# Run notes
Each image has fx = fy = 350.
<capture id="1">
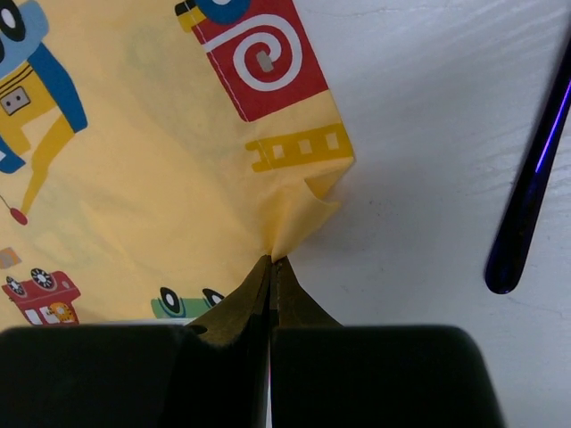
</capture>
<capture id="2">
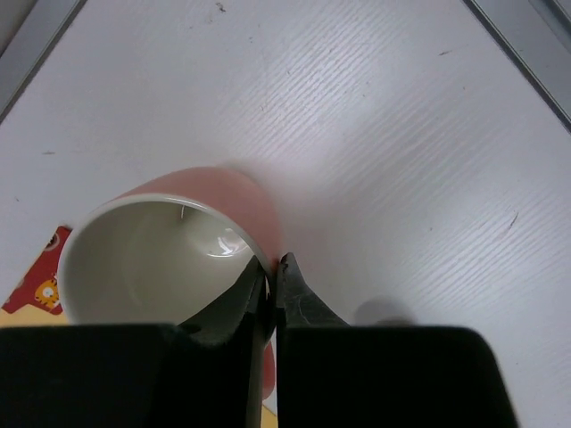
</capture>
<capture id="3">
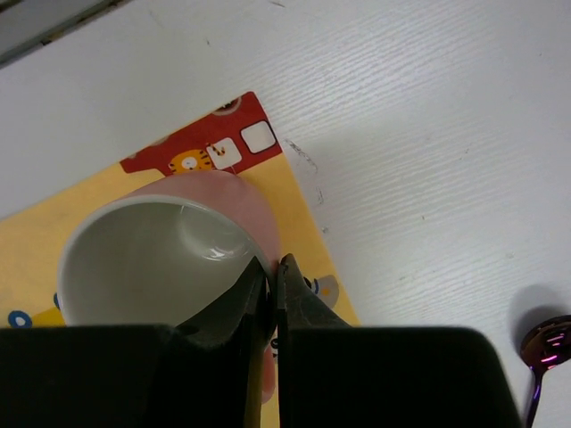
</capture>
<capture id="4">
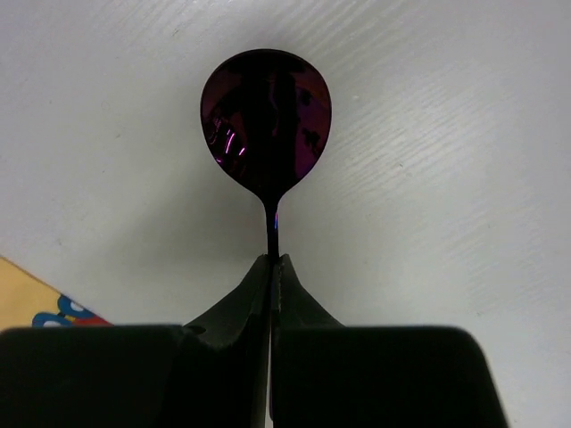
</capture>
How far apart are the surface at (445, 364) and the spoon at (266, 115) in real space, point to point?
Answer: 0.095m or so.
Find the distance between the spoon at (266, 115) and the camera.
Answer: The depth is 0.112m.
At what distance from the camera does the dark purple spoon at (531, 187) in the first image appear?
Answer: About 0.111m.
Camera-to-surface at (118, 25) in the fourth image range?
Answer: Its depth is about 0.110m.
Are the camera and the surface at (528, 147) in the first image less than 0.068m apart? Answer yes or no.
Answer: No.
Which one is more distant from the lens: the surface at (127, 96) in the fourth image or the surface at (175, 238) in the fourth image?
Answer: I'd go with the surface at (175, 238) in the fourth image.
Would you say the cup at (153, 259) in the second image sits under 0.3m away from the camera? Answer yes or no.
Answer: Yes.
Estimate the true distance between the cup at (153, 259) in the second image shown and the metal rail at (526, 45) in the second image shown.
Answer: 0.228m or so.
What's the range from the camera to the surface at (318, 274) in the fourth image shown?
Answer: Its depth is about 0.168m.
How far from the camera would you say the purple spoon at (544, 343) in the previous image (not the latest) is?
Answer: The depth is 0.226m.
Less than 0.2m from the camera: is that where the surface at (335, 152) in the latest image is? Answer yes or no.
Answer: Yes.
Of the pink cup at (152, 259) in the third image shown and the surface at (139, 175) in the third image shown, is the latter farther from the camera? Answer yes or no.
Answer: Yes.
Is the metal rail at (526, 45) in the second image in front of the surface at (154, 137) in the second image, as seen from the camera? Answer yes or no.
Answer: Yes.
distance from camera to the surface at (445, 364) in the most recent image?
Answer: It's 0.031m away.
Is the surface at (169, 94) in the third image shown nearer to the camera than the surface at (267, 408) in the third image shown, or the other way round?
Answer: The surface at (267, 408) in the third image shown is nearer.
